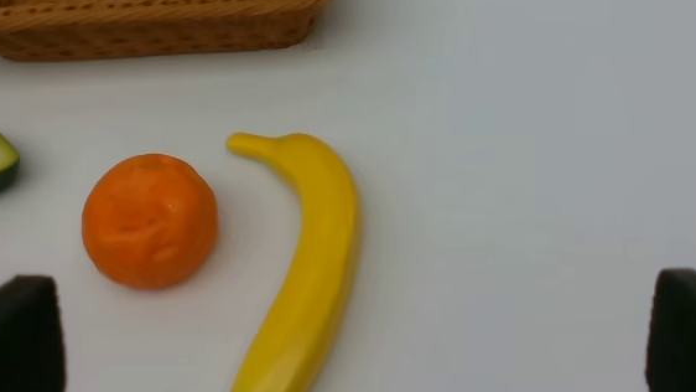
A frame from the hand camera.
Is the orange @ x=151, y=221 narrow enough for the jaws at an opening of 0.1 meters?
yes
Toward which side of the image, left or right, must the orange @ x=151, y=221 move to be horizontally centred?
right
